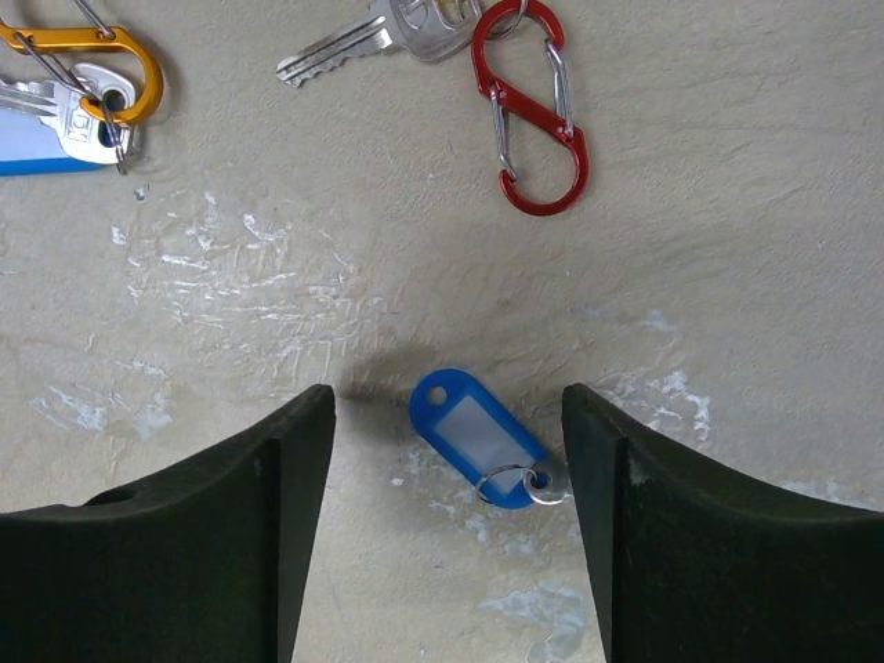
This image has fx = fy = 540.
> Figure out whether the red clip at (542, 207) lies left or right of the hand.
Right for the red clip at (542, 207).
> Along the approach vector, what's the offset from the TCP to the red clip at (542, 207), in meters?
I'd say 0.032 m.
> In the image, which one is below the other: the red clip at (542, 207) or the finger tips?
The finger tips appear below the red clip at (542, 207) in the image.
